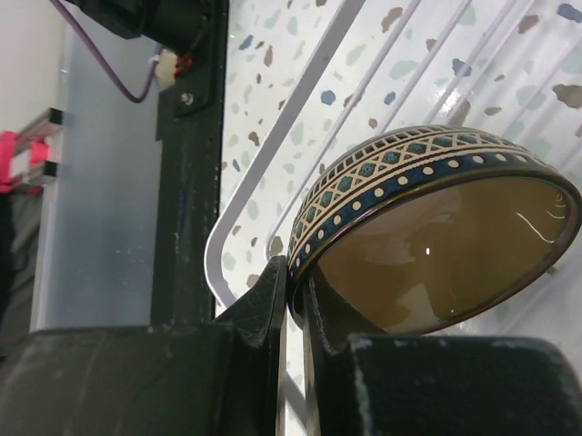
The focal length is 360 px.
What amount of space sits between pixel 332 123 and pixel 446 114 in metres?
0.091

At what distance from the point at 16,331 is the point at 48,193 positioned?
1.088 ft

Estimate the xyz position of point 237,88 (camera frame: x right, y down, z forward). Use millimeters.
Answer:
(-63, -141, 372)

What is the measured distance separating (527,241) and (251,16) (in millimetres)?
343

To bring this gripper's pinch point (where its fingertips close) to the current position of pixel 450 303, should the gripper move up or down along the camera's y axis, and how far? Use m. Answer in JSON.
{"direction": "down", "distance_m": 0.022}

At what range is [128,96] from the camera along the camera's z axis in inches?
15.85

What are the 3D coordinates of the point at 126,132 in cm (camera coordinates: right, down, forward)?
(-25.0, -13.4, 51.9)

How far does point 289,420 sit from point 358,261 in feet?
0.604

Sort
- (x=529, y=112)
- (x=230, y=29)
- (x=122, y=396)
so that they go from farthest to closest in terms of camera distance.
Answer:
(x=230, y=29)
(x=529, y=112)
(x=122, y=396)

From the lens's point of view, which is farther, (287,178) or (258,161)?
(287,178)

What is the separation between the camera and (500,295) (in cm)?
16.8

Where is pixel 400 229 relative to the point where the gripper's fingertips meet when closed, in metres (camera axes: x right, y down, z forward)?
(0.050, -0.015, 0.021)

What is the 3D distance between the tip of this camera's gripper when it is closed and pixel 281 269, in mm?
23

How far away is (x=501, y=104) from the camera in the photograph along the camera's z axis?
0.209 m

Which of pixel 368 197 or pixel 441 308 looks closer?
pixel 368 197

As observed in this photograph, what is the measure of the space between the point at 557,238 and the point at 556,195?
0.025 m

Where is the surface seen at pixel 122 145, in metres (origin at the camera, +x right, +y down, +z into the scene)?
(-0.259, -0.115, 0.523)

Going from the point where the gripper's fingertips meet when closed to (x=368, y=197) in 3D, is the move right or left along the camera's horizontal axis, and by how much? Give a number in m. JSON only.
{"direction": "right", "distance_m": 0.022}

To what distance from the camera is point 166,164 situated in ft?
1.430

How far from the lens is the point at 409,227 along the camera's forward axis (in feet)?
0.557

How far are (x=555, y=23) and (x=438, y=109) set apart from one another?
0.236 ft

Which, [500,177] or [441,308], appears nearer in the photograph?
[500,177]

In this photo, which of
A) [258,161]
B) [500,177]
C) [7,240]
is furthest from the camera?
[7,240]

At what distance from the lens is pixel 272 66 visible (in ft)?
1.119

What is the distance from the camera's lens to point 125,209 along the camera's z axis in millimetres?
497

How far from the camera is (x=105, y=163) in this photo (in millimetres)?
555

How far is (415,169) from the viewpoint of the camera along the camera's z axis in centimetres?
10.4
